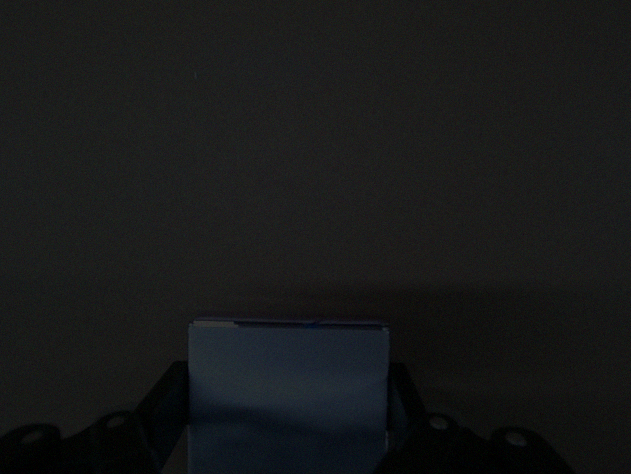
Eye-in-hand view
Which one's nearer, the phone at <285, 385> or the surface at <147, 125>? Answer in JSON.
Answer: {"result": "phone at <285, 385>"}
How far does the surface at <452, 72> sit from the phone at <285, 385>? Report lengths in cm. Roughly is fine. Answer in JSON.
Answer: {"result_cm": 14}
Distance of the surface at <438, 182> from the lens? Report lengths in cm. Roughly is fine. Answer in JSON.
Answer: {"result_cm": 15}
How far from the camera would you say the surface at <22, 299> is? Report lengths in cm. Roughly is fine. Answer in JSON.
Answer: {"result_cm": 17}
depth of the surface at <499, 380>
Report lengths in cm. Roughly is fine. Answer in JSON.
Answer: {"result_cm": 15}
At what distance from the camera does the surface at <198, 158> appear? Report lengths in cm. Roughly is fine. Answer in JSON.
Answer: {"result_cm": 16}
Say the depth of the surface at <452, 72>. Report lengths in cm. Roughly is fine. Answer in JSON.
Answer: {"result_cm": 15}
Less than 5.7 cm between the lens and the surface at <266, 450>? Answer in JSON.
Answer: {"result": false}
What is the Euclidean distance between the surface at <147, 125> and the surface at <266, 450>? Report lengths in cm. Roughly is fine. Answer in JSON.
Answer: {"result_cm": 14}
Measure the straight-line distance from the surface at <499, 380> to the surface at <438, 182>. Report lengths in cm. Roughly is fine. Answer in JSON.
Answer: {"result_cm": 8}
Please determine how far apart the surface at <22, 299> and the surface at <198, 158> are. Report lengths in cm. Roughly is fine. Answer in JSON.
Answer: {"result_cm": 10}
